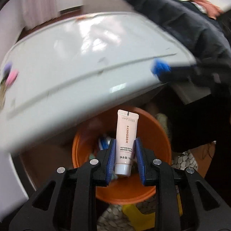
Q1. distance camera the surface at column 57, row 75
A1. 19.5 centimetres

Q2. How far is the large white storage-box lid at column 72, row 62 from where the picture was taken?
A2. 21.2 centimetres

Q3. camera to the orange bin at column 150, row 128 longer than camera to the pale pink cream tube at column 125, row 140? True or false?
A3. true

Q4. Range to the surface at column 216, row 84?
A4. 5.9 centimetres

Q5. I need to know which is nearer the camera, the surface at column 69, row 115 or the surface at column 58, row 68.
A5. the surface at column 69, row 115

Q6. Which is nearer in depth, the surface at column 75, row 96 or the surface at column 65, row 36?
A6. the surface at column 75, row 96

